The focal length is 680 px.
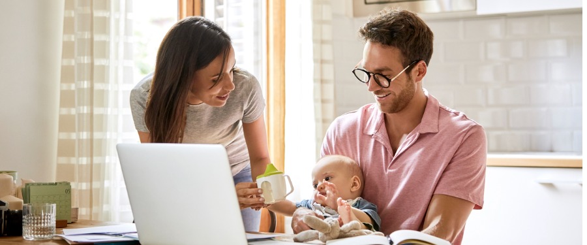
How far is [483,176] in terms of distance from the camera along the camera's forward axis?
6.20ft

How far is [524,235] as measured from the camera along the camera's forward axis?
3.20 metres

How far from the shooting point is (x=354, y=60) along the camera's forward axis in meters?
4.09

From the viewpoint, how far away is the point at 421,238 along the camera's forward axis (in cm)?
136

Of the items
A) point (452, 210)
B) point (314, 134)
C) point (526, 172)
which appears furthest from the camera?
point (314, 134)

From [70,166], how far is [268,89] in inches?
59.1

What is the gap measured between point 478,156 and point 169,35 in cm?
97

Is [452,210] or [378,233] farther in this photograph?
[452,210]

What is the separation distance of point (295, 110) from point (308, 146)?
0.71ft

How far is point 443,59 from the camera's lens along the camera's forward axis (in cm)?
388

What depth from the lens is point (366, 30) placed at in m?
1.93

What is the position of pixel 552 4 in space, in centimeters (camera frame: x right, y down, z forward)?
(129, -59, 338)

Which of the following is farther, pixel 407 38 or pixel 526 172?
pixel 526 172

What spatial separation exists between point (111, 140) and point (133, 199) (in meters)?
1.22

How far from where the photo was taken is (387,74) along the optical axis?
1923 millimetres

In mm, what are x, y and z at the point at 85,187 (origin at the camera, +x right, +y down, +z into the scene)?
(-786, 244, 2557)

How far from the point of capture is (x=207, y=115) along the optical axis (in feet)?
7.67

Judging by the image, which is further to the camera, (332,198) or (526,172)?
(526,172)

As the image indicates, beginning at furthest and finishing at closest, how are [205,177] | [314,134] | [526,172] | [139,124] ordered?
[314,134] → [526,172] → [139,124] → [205,177]

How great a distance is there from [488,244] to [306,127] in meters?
1.20

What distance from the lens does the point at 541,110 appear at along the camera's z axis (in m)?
3.67

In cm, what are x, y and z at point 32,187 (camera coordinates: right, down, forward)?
(-71, 18, 184)

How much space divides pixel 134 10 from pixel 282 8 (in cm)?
97
